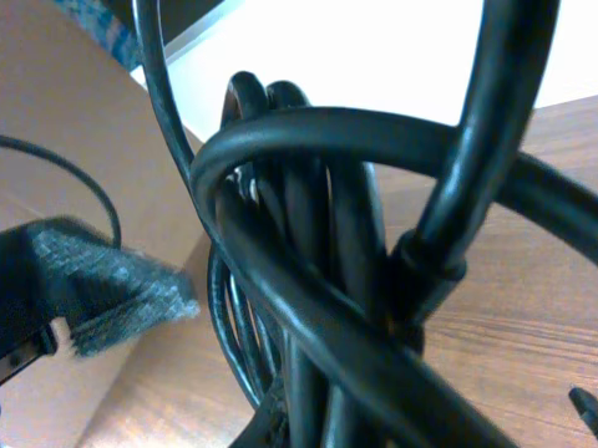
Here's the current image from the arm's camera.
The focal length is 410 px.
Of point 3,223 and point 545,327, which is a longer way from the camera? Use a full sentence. Seen from the camera, of point 3,223 and point 545,327 the further one is point 3,223.
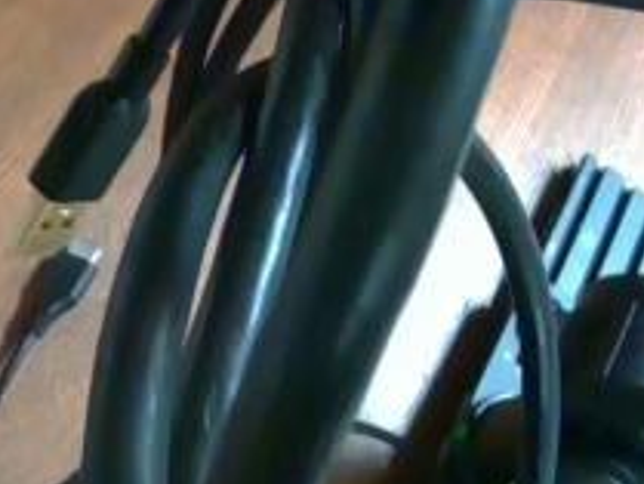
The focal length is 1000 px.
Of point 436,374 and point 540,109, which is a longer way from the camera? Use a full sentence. Seen from the camera, of point 436,374 and point 540,109 the further one is point 540,109.
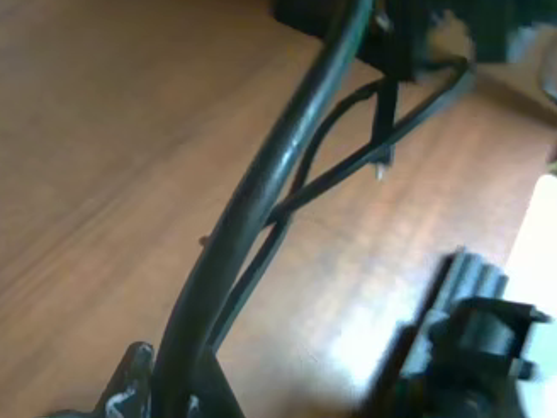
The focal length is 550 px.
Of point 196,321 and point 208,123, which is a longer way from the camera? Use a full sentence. Seen from the camera, of point 196,321 and point 208,123 the further one is point 208,123.
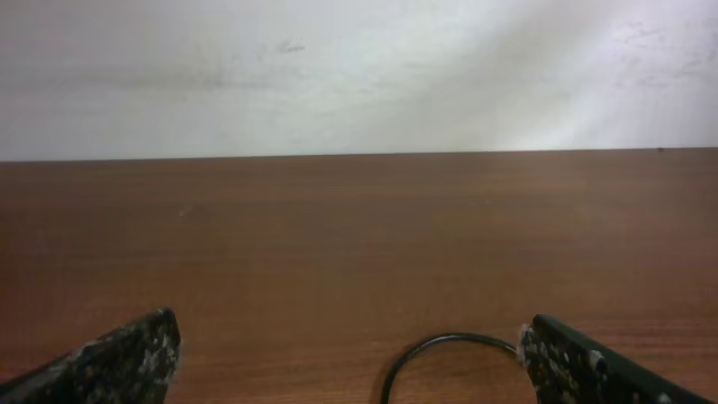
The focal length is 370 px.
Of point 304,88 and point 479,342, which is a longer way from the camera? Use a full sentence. Seen from the camera, of point 304,88 and point 479,342 the further one is point 304,88.
